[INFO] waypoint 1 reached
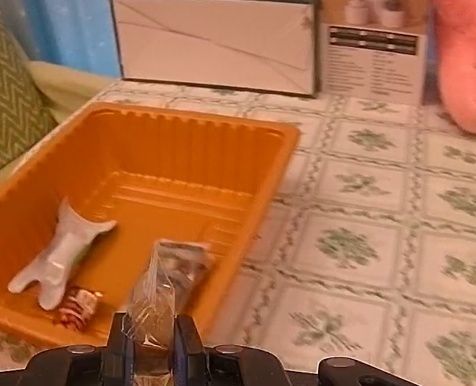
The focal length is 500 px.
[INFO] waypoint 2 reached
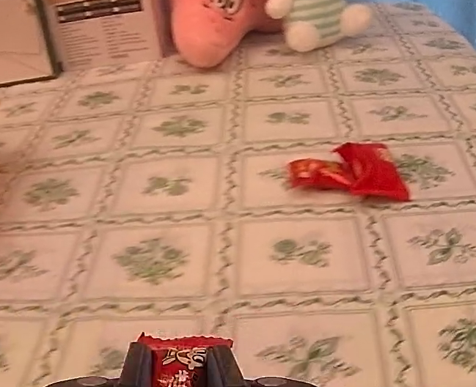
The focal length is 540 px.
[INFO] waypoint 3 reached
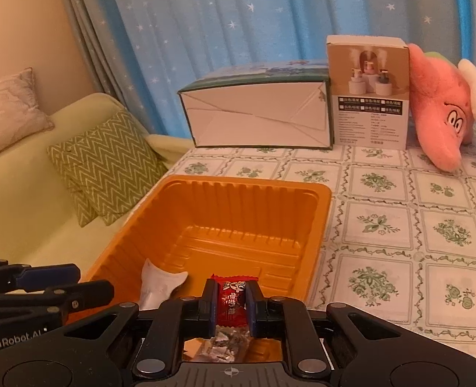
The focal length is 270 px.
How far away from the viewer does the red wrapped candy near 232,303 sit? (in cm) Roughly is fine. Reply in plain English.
Roughly 12cm.
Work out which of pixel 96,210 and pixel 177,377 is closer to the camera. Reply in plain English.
Pixel 177,377, it seems.
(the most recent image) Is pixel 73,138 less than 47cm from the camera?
no
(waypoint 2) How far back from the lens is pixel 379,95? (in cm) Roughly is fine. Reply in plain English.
It's 52cm away.
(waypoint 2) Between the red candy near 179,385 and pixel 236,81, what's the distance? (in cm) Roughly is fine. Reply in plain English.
About 49cm.
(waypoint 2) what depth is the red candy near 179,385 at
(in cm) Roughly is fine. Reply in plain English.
That's 12cm.
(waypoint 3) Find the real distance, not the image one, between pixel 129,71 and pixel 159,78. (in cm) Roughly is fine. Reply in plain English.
Best guess: 19cm.
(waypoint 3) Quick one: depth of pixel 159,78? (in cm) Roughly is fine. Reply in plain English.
Close to 110cm.
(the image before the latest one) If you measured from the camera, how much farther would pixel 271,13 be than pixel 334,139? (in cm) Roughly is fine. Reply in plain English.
Just about 14cm.
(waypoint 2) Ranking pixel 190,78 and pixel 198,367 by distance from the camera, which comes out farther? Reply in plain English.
My answer is pixel 190,78.
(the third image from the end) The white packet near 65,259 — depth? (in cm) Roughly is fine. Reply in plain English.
Roughly 38cm from the viewpoint.
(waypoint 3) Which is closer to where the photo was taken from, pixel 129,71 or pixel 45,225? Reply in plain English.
Pixel 45,225 is nearer the lens.
